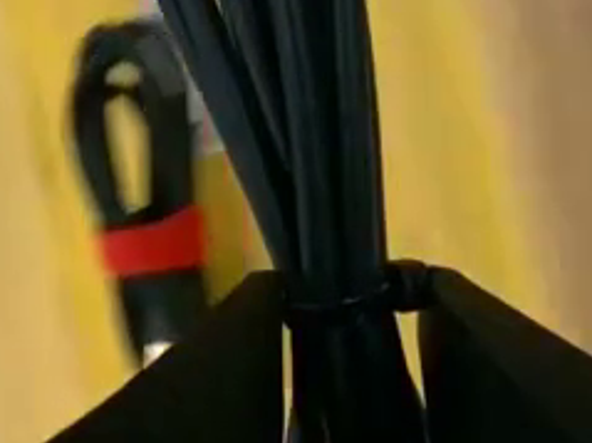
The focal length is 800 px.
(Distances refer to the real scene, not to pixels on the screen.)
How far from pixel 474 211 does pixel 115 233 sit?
9.6 cm

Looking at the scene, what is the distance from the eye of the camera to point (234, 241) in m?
0.239

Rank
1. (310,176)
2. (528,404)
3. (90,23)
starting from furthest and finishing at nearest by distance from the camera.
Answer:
1. (90,23)
2. (310,176)
3. (528,404)

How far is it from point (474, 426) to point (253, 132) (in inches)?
1.65

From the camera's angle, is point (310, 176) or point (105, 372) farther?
point (105, 372)

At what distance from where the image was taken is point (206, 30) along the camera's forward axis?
0.326 ft

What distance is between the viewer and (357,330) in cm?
9.6

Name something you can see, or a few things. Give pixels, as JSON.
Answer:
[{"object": "coiled black cable", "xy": [271, 11]}]

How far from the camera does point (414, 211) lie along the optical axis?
21.8cm

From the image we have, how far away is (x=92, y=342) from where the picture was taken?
289 millimetres

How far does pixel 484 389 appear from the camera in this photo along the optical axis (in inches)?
3.23

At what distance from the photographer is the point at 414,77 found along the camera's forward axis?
0.212 m

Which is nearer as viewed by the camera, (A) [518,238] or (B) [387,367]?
(B) [387,367]

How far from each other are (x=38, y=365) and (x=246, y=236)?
10.3cm

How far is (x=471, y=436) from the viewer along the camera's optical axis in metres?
0.087

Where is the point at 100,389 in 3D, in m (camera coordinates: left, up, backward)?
(0.070, -0.060, -0.291)

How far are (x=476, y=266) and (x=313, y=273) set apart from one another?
124 mm

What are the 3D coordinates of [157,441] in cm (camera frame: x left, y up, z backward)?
(1.1, -1.7, -6.3)
